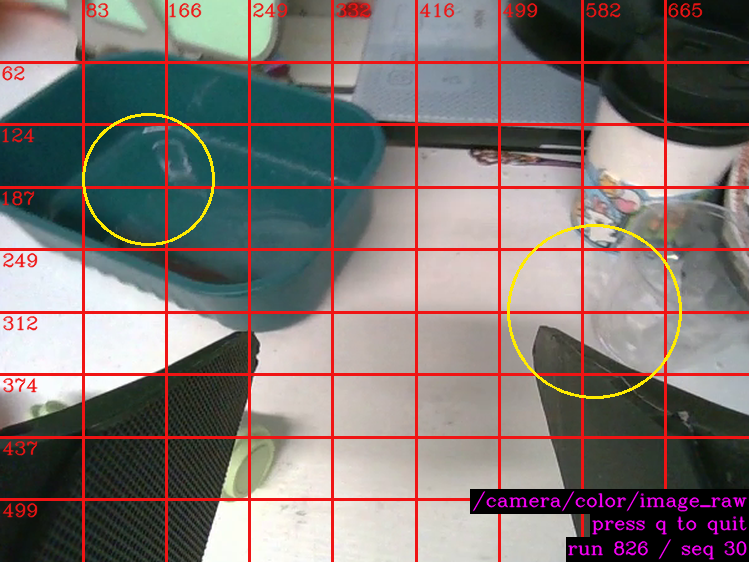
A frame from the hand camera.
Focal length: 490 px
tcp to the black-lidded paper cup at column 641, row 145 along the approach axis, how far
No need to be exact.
5 inches
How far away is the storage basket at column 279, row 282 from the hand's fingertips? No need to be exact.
4 inches
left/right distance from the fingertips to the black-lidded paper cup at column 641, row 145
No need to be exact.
right by 5 inches
